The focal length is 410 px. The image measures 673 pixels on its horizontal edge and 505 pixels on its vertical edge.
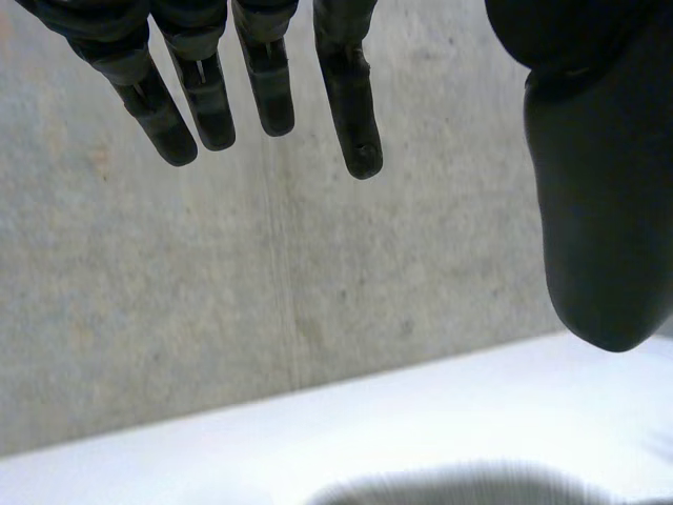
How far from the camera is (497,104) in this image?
2.622ft

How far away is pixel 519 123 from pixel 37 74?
2.682ft

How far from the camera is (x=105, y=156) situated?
1.953 ft

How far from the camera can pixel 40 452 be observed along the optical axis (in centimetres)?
56.8

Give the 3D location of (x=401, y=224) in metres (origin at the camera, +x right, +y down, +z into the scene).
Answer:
(0.114, -0.056, 0.742)

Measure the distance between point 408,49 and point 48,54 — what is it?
563mm

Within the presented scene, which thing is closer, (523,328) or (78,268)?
(78,268)

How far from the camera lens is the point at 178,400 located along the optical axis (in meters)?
0.63

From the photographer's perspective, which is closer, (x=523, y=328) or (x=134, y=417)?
(x=134, y=417)

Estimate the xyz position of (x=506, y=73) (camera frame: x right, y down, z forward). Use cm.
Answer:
(33.2, -35.9, 80.5)

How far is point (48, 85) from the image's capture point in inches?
22.50

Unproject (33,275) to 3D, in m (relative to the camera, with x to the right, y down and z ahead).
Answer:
(-0.427, 0.027, 0.574)

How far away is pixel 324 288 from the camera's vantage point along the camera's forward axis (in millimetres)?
701

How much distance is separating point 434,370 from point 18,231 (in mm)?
676

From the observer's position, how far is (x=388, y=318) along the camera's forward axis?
2.418 feet

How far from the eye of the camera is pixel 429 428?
0.56m

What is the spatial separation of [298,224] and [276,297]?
0.409ft

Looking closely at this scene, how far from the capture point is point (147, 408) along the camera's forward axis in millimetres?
619

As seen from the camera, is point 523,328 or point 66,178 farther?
point 523,328

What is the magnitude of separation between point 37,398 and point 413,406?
1.771 feet

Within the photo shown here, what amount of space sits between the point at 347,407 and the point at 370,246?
0.27 meters
